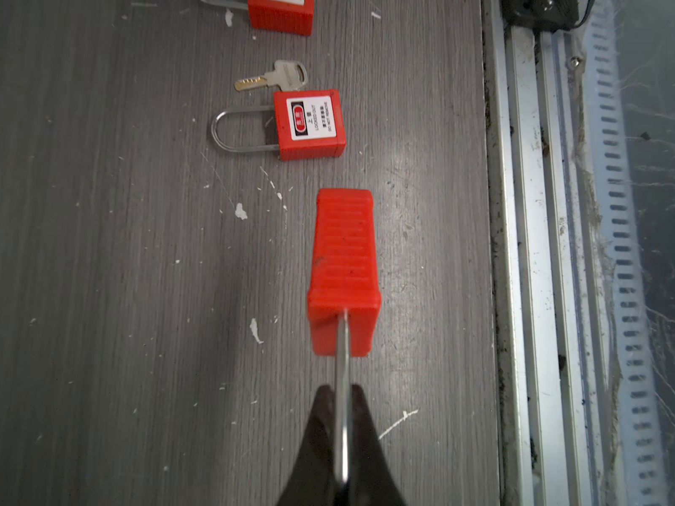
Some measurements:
[request] In terms of distance to the camera, which is greater: the metal rail at x=536, y=262 or the red padlock at x=343, y=267?
[reply] It would be the metal rail.
[request] Less than 100 millimetres between the lens and the spot at pixel x=246, y=211? Yes or no?
[reply] no
[request] Depth reading at the spot at pixel x=63, y=198?
[reply] Roughly 176 millimetres.
[request] So how far away from us is the spot at pixel x=117, y=299 in this picture?
[reply] Somewhere near 177 millimetres.
[request] Which one's further back, the spot at pixel x=584, y=326 or the spot at pixel x=28, y=77?
[reply] The spot at pixel x=584, y=326 is the more distant one.
